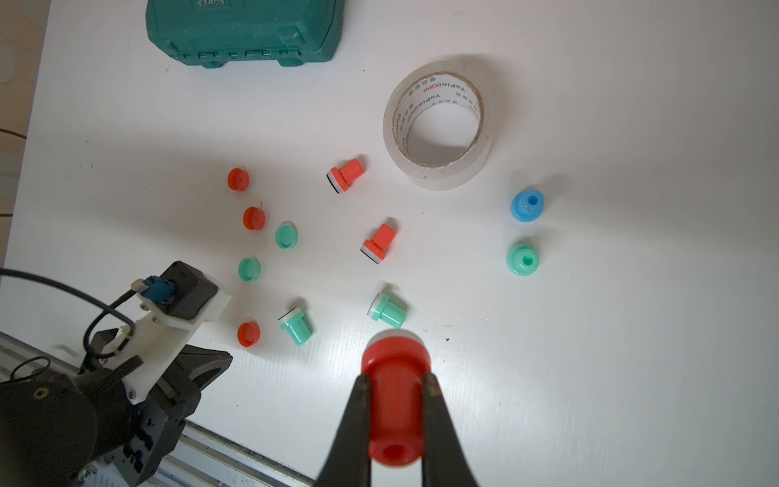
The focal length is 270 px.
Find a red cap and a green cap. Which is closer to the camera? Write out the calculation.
Red cap: at (396, 360), depth ≈ 9.1 cm
Green cap: at (523, 257), depth ≈ 22.8 cm
Depths: 9.1 < 22.8
Closer: red cap
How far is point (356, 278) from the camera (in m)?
0.30
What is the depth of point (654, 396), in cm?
22.3
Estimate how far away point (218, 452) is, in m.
0.33
